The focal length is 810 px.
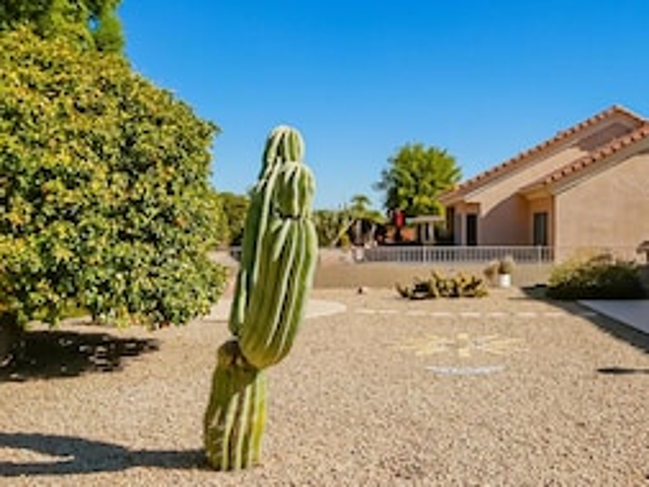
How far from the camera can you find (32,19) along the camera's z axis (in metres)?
20.5

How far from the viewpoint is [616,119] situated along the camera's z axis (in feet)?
100

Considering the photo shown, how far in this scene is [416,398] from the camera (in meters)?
8.90

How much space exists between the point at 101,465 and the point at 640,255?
21.4 metres

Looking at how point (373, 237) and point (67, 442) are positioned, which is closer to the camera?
point (67, 442)

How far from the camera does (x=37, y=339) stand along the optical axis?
13.5 meters

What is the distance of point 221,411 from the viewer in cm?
642

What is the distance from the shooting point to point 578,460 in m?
6.41

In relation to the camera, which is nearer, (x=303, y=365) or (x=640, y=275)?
(x=303, y=365)

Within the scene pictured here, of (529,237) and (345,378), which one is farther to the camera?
(529,237)

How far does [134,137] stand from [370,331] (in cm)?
608

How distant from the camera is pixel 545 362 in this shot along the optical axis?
10947 millimetres

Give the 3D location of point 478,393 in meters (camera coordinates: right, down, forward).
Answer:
(1.77, 1.71, 9.07)

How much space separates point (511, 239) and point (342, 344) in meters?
18.4

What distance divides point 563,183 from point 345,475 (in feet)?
68.6

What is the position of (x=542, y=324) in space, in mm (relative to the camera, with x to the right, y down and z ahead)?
(4198, 1555, 15208)

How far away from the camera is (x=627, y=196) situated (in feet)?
83.6

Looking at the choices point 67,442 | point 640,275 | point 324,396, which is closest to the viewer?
point 67,442

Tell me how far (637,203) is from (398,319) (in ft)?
41.0

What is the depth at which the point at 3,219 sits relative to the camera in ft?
30.4

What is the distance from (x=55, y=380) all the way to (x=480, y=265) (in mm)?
17180

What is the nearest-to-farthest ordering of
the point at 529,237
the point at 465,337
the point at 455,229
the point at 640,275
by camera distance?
the point at 465,337, the point at 640,275, the point at 529,237, the point at 455,229

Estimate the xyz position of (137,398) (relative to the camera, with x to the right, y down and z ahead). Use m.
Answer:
(-2.08, 1.75, 9.28)
